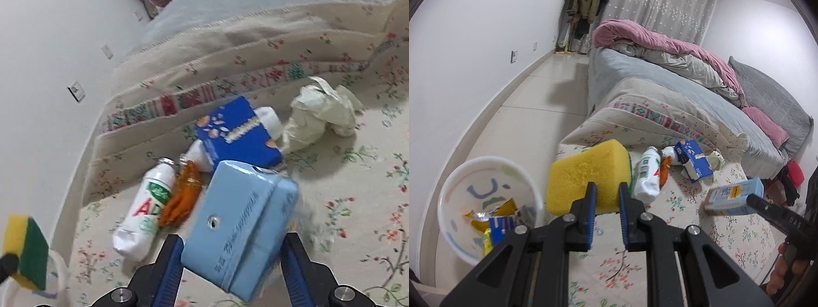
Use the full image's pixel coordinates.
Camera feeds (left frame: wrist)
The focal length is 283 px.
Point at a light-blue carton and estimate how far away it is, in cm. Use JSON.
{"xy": [245, 218], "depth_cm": 10.2}
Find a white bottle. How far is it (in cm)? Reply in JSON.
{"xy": [145, 214], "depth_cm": 26.8}
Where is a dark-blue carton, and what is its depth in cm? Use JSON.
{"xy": [237, 133], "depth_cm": 25.8}
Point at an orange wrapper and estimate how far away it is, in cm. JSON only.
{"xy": [180, 198], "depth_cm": 28.4}
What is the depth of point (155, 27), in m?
0.37
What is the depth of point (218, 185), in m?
0.11
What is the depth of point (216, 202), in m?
0.11
